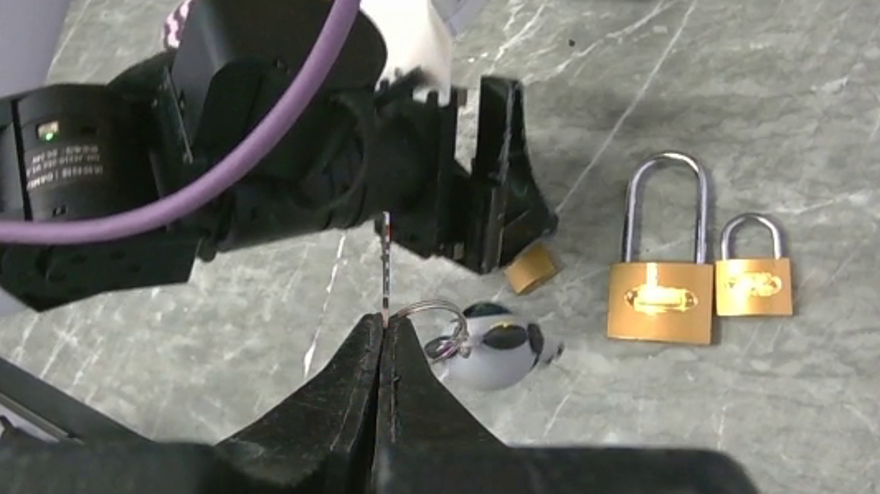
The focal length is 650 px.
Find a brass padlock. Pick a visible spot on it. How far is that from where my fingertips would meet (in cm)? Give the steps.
Where the fingertips would meet: at (385, 330), depth ≈ 14.9 cm
Brass padlock: at (657, 298), depth ≈ 36.7 cm
Forward = object depth − fingertip depth = 36.7 − 14.9 = 21.8 cm
Right of the fingertips ≈ 14.7 cm
Down from the fingertips ≈ 0.9 cm
Straight-line distance = √(forward² + right² + down²) = √(21.8² + 14.7² + 0.9²) = 26.3 cm
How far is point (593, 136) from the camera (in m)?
0.42
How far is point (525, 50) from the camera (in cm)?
46.0
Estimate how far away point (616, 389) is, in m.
0.38
